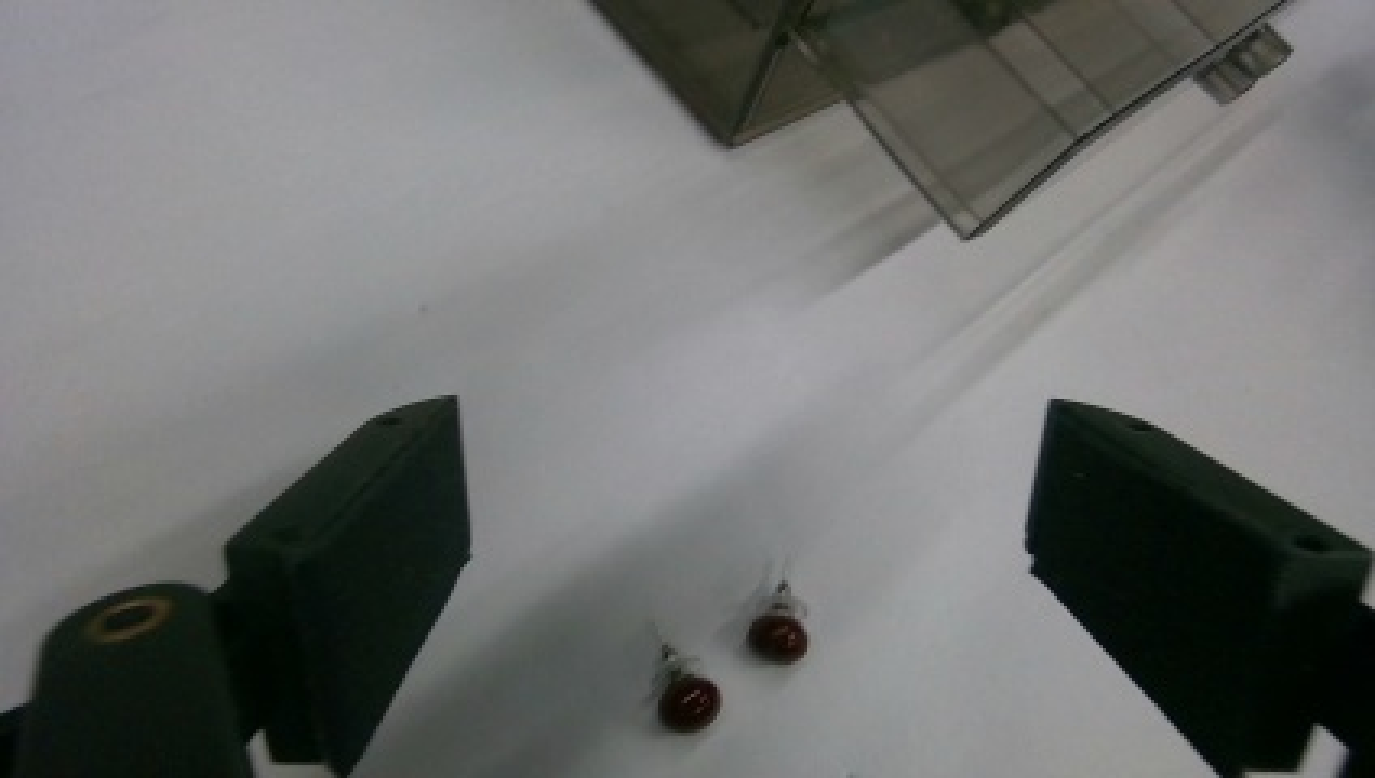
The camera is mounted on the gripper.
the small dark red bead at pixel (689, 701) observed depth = 13.0 cm.
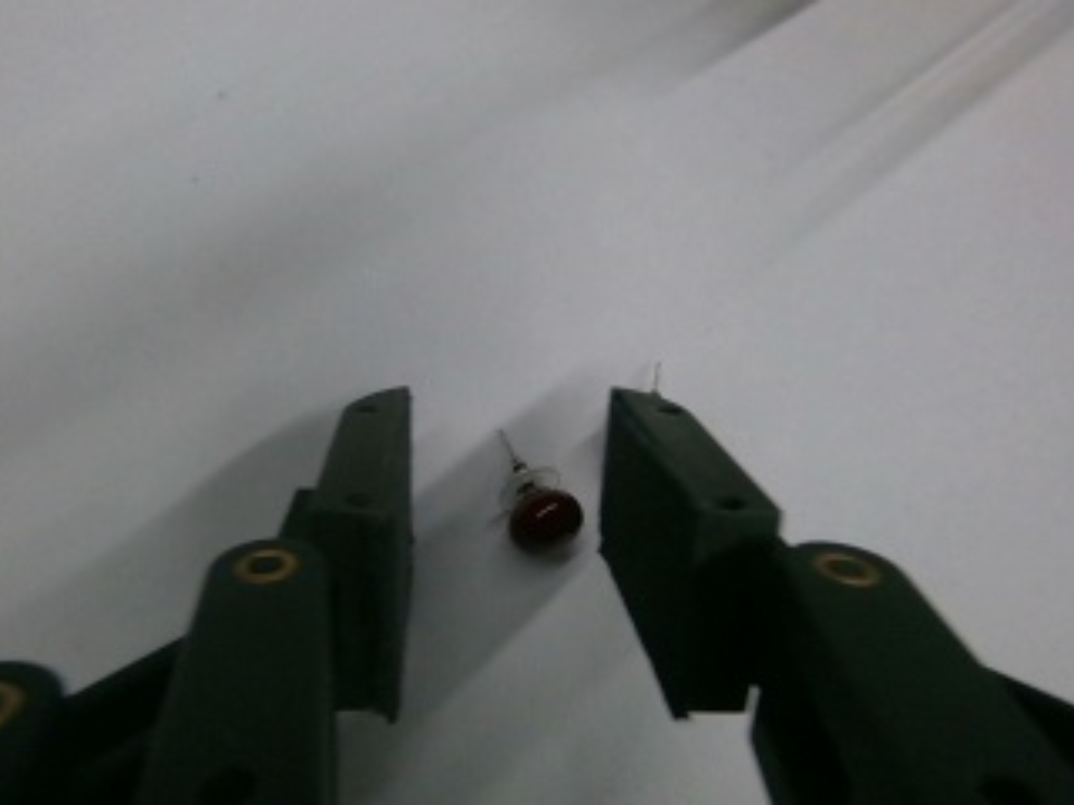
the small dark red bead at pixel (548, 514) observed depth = 11.8 cm.
